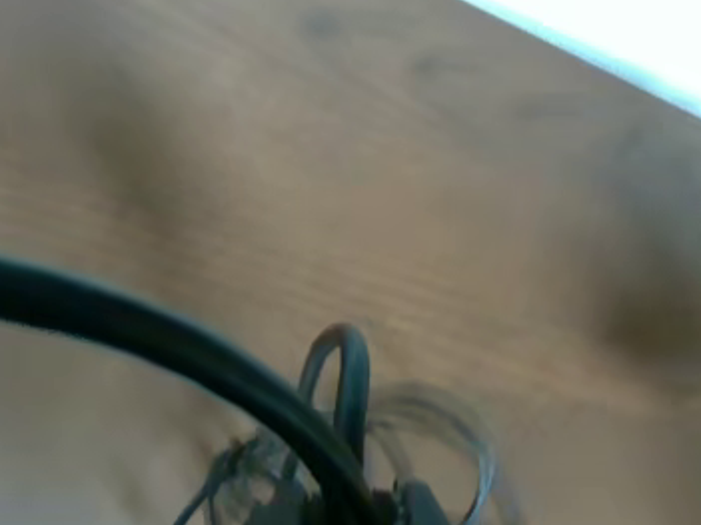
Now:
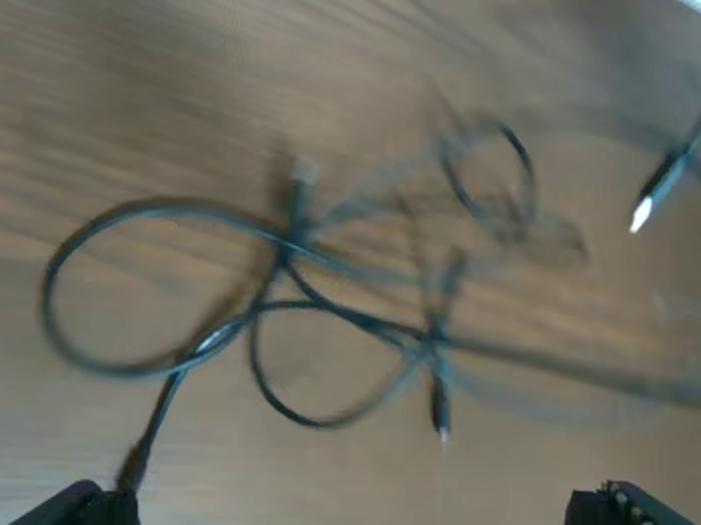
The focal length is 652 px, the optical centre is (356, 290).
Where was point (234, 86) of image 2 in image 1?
[286, 179]
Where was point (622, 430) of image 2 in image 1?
[633, 490]
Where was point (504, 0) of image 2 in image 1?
[512, 105]
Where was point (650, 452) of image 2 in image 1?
[660, 512]
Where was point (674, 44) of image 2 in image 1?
[663, 141]
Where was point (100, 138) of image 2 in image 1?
[176, 223]
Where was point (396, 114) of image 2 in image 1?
[422, 203]
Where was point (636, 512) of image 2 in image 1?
on the gripper
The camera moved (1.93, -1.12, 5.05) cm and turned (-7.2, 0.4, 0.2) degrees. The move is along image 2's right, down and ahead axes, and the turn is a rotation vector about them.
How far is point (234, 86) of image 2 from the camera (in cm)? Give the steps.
In image 1: (286, 179)
Lens distortion: small
Corrected for the turn = (286, 179) rotated by (7.2, -0.4, -0.2) degrees = (279, 93)
Disparity in x = 279 - 234 = 45 px
Pixels from centre = 279 - 356 = -77 px
Depth = (focal length × move right - pixels from centre × move ahead) / disparity = (652 × 1.93 - (-77) × 5.05) / 45 = (1258.36 - (-388.85)) / 45 = 1647.21 / 45 = 36.6 cm
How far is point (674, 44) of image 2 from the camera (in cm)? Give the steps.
In image 1: (663, 141)
Lens distortion: small
Corrected for the turn = (663, 141) rotated by (7.2, -0.4, -0.2) degrees = (668, 51)
Disparity in y = 51 - 44 = 7 px, too small to triangulate
Estimated depth ≈ 59.9 cm
